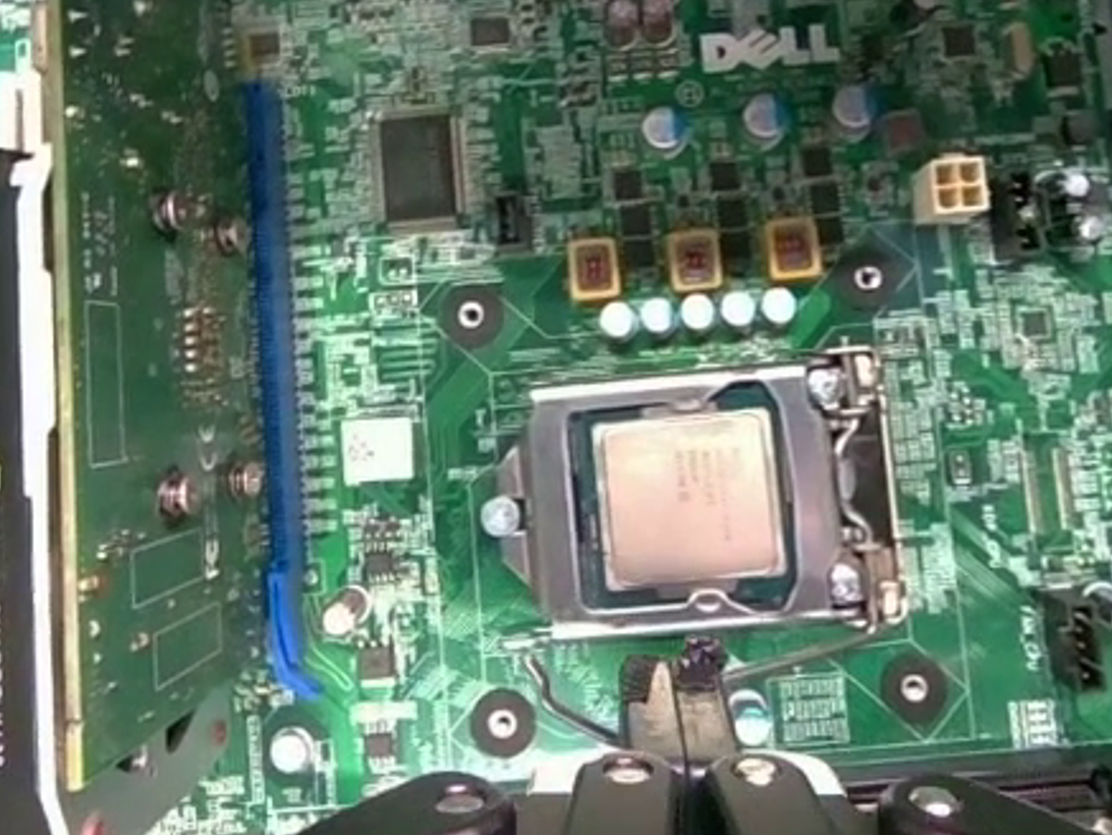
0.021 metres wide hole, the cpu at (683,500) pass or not no
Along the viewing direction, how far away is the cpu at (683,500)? 0.182 metres
